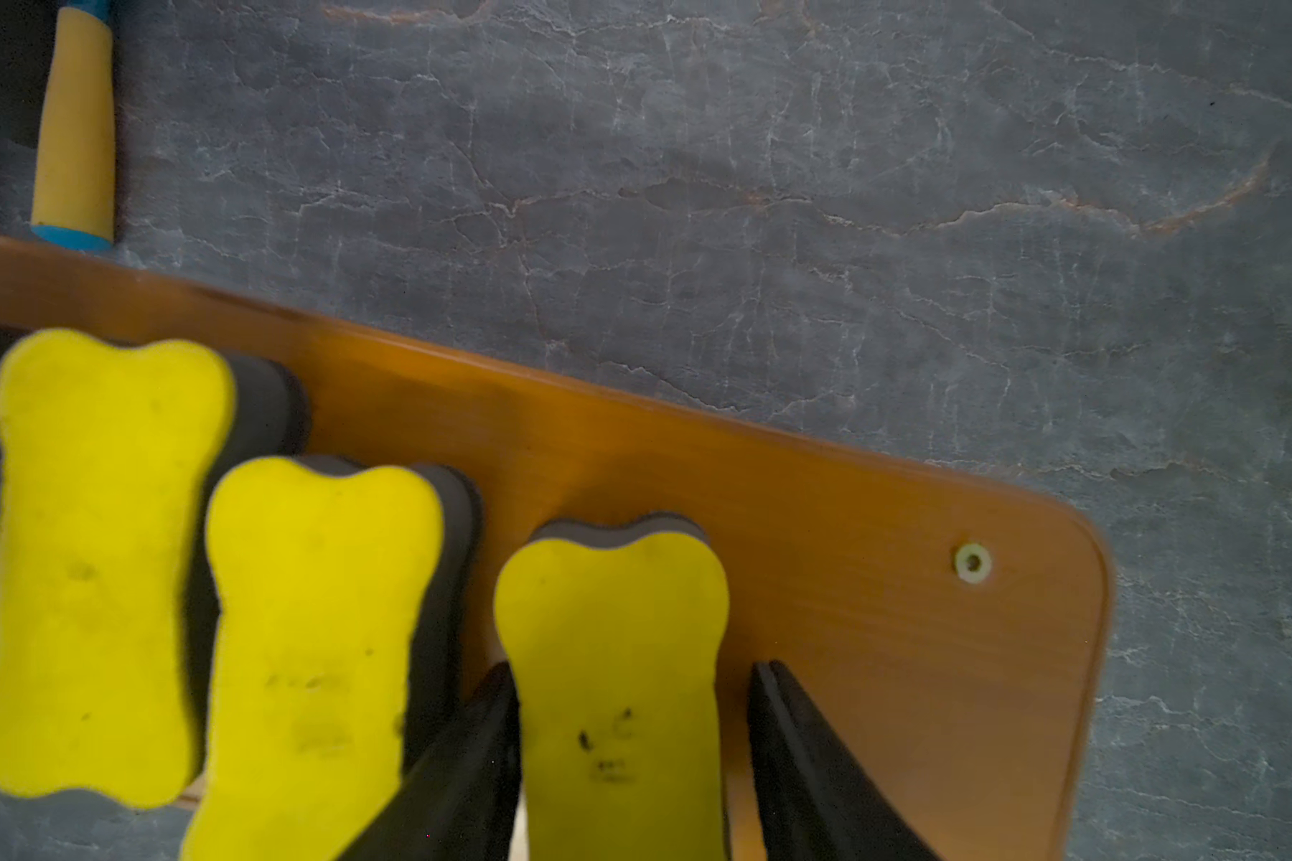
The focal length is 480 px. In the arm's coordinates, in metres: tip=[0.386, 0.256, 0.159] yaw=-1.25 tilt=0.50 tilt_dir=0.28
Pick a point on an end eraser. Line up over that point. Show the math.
End eraser: at (617, 671)
Where the gripper would land: (636, 694)
Gap right in the picture ≈ -0.003 m
Gap up in the picture ≈ 0.013 m
Picture right, in the arm's axes = (cos(yaw), sin(yaw)) = (cos(-1.25), sin(-1.25)) = (0.315, -0.949)
Picture up, in the arm's axes = (-sin(yaw), cos(yaw)) = (0.949, 0.315)
Move = gap right · picture right + gap up · picture up = -0.003 · (0.315, -0.949) + 0.013 · (0.949, 0.315) = (0.011, 0.007) m
Goal = tip + move = (0.386, 0.256) + (0.011, 0.007) = (0.397, 0.263) m
Distance to move = √(0.011² + 0.007²) = 0.013 m
Lined up to begin with (within 0.02 m)? 0.013 < 0.02, so yes
